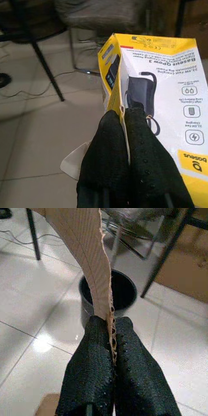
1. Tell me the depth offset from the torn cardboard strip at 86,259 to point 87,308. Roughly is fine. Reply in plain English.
How much farther point 87,308 is than the torn cardboard strip at 86,259 from the camera: 58 cm.
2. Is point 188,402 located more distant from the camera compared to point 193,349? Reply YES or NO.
NO.
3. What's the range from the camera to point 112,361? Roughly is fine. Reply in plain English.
From where the picture was taken, point 112,361 is about 7 cm away.
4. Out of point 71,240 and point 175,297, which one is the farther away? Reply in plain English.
Of point 71,240 and point 175,297, the camera is farther from point 175,297.
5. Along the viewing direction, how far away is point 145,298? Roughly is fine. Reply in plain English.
From the lens, point 145,298 is about 105 cm away.
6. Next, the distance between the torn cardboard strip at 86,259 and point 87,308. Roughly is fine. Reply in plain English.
Point 87,308 lies at a distance from the torn cardboard strip at 86,259 of about 59 cm.
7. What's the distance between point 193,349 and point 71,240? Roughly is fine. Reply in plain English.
In the real scene, point 193,349 and point 71,240 are separated by 96 cm, point to point.
